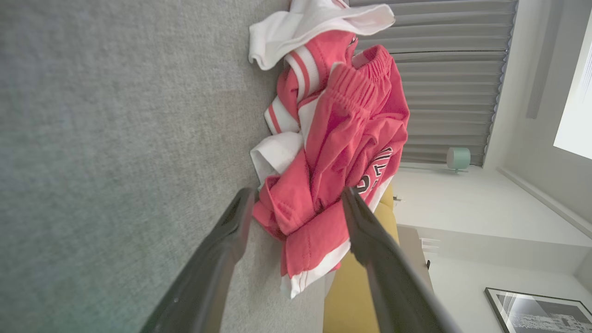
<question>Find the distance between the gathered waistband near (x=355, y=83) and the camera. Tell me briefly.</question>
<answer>Looking through the camera, the gathered waistband near (x=355, y=83) is about 121 mm away.</answer>
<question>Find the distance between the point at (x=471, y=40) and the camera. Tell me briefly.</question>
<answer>Looking through the camera, the point at (x=471, y=40) is about 2752 mm away.</answer>
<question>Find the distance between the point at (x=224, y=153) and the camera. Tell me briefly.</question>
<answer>Looking through the camera, the point at (x=224, y=153) is about 130 mm away.</answer>
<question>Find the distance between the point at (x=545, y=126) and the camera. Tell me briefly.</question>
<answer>Looking through the camera, the point at (x=545, y=126) is about 2365 mm away.</answer>
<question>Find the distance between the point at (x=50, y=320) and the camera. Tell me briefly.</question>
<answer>Looking through the camera, the point at (x=50, y=320) is about 64 mm away.</answer>
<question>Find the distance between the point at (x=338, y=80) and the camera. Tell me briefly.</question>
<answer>Looking through the camera, the point at (x=338, y=80) is about 122 mm away.</answer>
